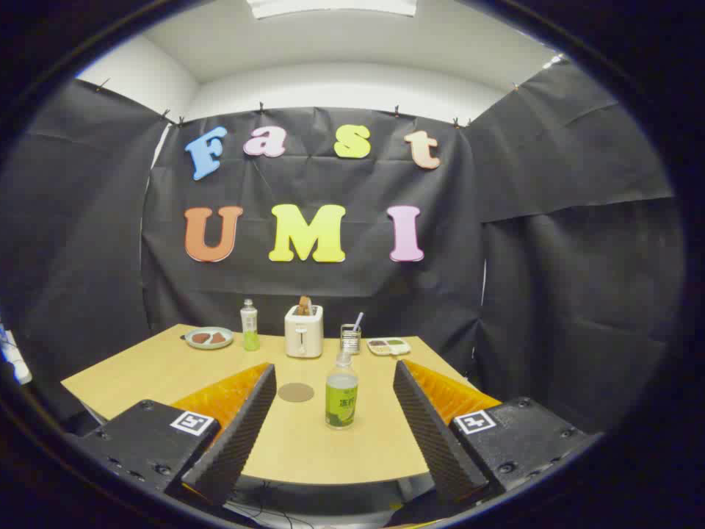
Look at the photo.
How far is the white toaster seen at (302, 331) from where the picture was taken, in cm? It's roughly 71.2 cm from the lens.
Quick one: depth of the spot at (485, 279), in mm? 1073 mm, roughly.
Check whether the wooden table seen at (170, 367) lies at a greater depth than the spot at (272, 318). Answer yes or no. No
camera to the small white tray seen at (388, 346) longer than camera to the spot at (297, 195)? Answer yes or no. No
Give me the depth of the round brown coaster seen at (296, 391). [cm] Depth: 50.3 cm.
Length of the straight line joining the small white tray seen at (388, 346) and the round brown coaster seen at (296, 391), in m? approx 0.415 m
